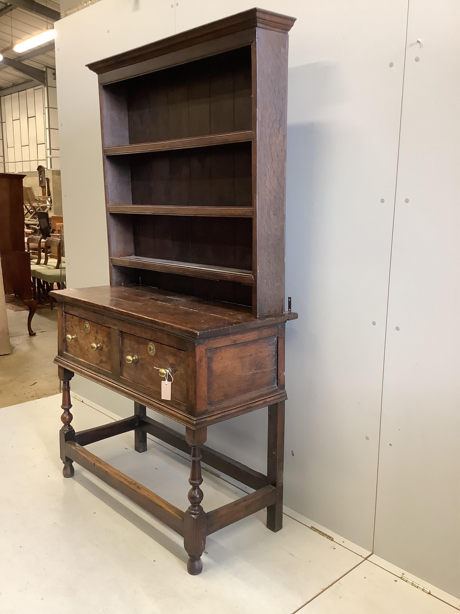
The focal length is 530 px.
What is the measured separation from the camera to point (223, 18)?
173cm

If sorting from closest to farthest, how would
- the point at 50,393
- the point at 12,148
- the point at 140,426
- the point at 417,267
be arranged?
1. the point at 417,267
2. the point at 140,426
3. the point at 50,393
4. the point at 12,148

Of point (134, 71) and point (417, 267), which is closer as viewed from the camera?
point (417, 267)

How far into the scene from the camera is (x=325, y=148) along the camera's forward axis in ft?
6.39

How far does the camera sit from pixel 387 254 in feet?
5.92

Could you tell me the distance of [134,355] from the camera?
6.56 ft

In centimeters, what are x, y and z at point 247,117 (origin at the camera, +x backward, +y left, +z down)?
(-203, -7, -73)

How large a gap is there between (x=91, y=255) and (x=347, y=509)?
85.6 inches

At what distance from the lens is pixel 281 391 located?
6.57 ft

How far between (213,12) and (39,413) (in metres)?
2.50

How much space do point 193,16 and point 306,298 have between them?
1.42 meters

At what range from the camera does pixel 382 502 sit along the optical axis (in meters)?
1.91

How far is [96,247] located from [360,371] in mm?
1983

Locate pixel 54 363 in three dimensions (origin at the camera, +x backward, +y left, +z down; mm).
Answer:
(-4543, 1516, 490)

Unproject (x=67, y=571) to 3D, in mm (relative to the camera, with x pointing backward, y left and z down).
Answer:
(-1901, 586, 954)

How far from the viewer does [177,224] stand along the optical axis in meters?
2.46

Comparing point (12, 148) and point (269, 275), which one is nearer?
point (269, 275)

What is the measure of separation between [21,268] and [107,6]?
10.8 ft

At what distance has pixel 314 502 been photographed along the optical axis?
2.17 m

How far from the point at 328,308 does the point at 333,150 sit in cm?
58

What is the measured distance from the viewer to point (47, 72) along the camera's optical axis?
12812 millimetres

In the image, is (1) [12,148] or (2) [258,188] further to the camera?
(1) [12,148]

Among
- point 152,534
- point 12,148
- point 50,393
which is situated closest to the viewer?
point 152,534
